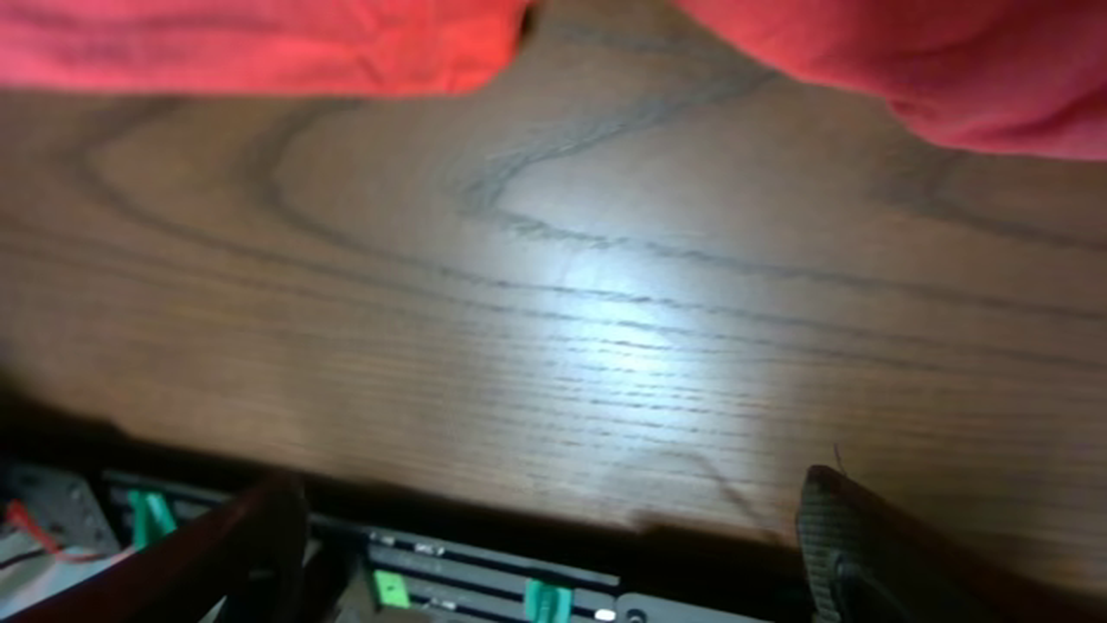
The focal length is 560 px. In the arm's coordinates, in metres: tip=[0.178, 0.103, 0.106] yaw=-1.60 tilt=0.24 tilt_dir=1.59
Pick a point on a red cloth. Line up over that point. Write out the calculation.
Red cloth: at (986, 68)
Going straight down, the gripper lands at: (630, 267)
Offset right in the picture ≈ 0.090 m
Offset up in the picture ≈ 0.068 m
Picture right, in the arm's axes = (cos(yaw), sin(yaw)) = (cos(-1.60), sin(-1.60)) = (-0.029, -1.000)
Picture up, in the arm's axes = (-sin(yaw), cos(yaw)) = (1.000, -0.029)
Move = offset right × picture right + offset up × picture up = 0.090 × (-0.029, -1.000) + 0.068 × (1.000, -0.029) = (0.065, -0.092) m
Target = tip + move = (0.178, 0.103) + (0.065, -0.092) = (0.243, 0.011) m
Distance to move = √(0.065² + (-0.092)²) = 0.113 m
Lined up before the move (within 0.02 m)? 0.113 ≥ 0.02, so no
